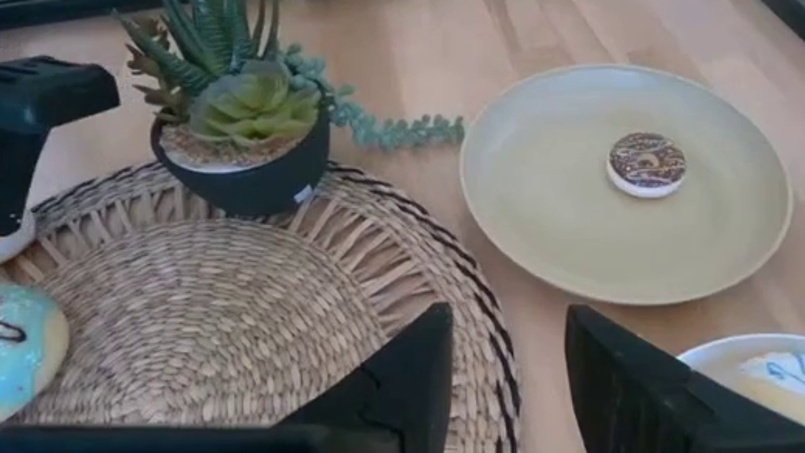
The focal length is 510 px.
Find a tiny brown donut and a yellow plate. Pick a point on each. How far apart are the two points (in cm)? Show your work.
Tiny brown donut: at (647, 165), depth ≈ 31.8 cm
Yellow plate: at (627, 250), depth ≈ 29.7 cm
Offset in the image plane ≈ 5.7 cm
Depth offset = 31.8 - 29.7 = 2.1 cm
Distance = √(offset in the image plane² + depth offset²) = √(5.7² + 2.1²) = 6.1 cm
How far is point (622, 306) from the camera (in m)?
0.281
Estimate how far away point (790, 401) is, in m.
0.198
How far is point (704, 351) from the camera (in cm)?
24.1
